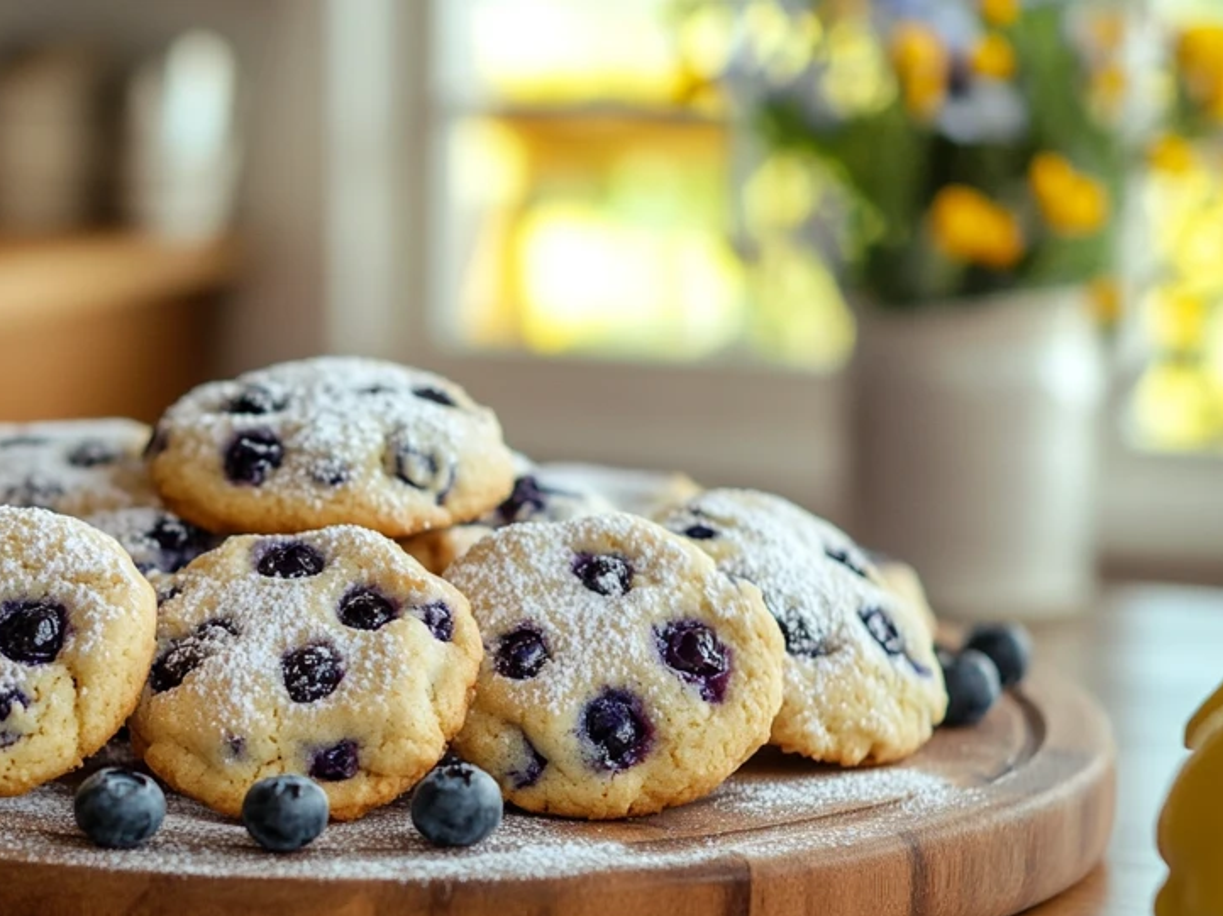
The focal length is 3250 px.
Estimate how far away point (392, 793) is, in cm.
65.3
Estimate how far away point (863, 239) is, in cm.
108.2
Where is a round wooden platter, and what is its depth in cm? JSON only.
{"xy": [378, 874], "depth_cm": 62.4}
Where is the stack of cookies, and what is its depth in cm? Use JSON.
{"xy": [309, 608], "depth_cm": 66.9}
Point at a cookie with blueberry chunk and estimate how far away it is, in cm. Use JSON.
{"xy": [329, 451], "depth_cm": 72.4}
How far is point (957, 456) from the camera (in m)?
1.06
